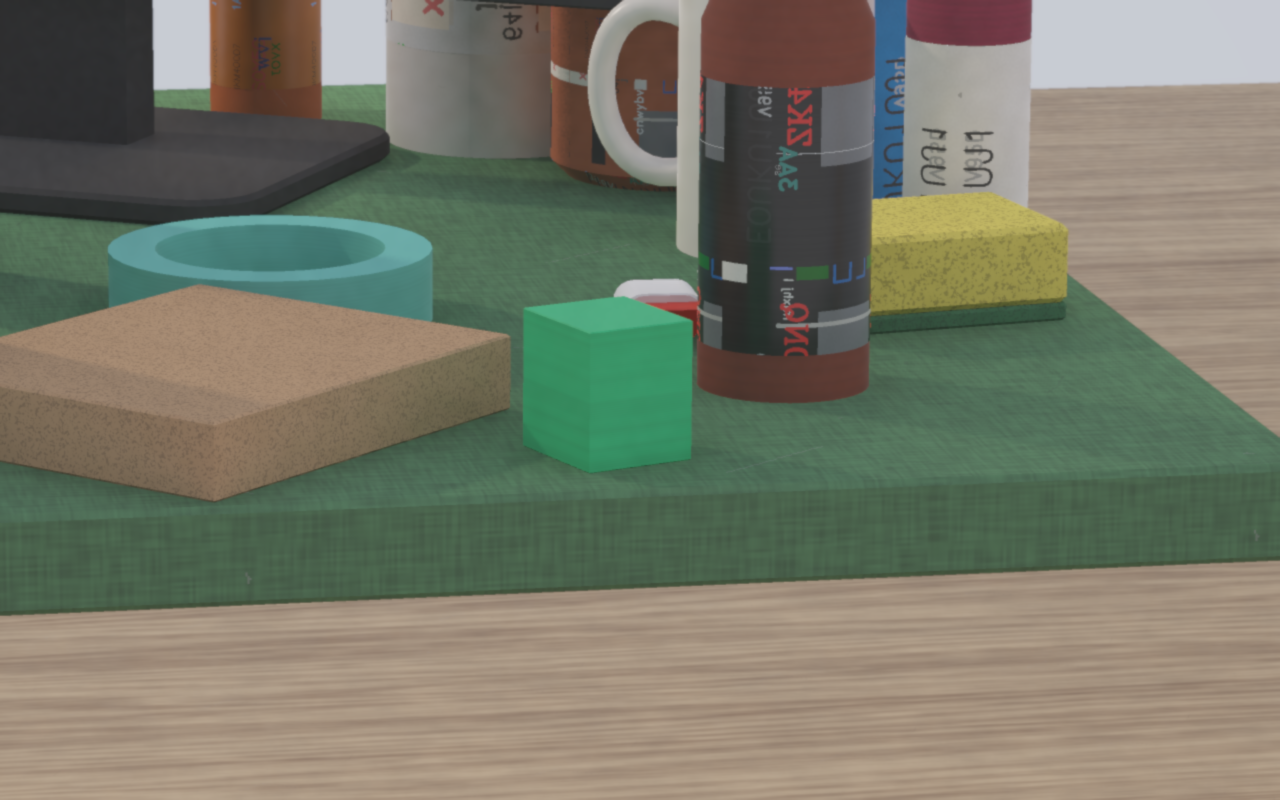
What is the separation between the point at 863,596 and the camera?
4396 millimetres

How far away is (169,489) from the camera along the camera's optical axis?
1.580 meters

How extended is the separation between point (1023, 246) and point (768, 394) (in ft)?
0.480

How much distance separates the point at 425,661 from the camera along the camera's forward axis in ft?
13.787

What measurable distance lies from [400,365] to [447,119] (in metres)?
0.460

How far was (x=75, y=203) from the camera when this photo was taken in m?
1.964

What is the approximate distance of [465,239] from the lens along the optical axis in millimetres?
1938

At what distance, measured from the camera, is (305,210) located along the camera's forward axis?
1.986m

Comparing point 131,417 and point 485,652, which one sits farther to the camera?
point 485,652

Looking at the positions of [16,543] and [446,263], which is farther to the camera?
[446,263]

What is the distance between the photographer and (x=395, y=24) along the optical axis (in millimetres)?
2100

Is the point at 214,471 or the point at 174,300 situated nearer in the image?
the point at 214,471

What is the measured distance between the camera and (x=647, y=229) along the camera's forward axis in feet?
6.425

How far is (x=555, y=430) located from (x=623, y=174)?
0.410m

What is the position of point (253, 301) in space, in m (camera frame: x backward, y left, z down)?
(-1.724, 0.122, -0.031)

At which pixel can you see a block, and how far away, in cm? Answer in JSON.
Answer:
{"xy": [607, 384], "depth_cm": 160.6}

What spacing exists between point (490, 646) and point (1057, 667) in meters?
0.439

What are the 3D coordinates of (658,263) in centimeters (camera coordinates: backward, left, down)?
(-190.1, -0.6, -4.7)
